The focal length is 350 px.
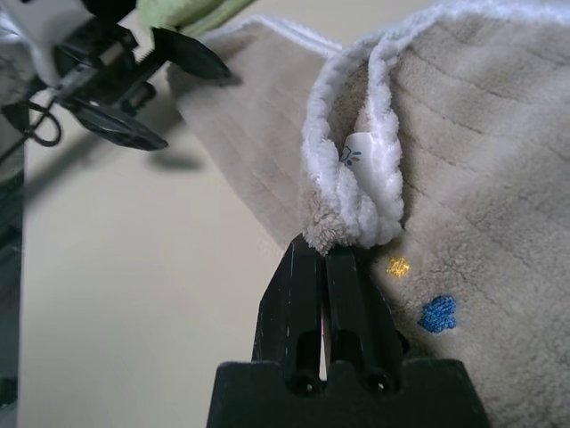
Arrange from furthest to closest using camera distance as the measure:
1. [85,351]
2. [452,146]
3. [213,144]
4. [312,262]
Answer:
[213,144], [85,351], [452,146], [312,262]

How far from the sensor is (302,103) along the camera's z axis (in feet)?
0.769

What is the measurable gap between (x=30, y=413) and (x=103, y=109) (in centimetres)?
18.6

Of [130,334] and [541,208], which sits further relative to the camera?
[130,334]

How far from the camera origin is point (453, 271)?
0.126m

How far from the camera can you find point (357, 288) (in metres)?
0.094

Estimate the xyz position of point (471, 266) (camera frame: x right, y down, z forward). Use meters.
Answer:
(0.068, 0.018, 0.125)

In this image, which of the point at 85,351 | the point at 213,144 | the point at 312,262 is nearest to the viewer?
the point at 312,262

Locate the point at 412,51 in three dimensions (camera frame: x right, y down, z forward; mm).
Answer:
(70, -87, 183)

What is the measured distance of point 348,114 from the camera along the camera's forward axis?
0.168 metres

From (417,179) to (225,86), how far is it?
195 millimetres

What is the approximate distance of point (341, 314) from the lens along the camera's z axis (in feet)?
0.283

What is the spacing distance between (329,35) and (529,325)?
24.8cm

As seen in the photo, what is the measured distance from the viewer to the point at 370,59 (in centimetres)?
17.3

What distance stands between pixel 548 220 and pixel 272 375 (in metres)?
0.116

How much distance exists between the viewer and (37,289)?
0.828 feet

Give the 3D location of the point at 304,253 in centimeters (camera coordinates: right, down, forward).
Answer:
(0.7, 1.2, 11.1)

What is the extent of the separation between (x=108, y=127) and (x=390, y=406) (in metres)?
0.246

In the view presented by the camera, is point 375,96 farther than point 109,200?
No

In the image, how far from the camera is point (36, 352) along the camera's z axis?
0.705 feet

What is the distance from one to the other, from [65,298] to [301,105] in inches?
8.05

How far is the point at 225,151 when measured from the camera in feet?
0.805

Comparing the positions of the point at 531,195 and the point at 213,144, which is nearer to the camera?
the point at 531,195
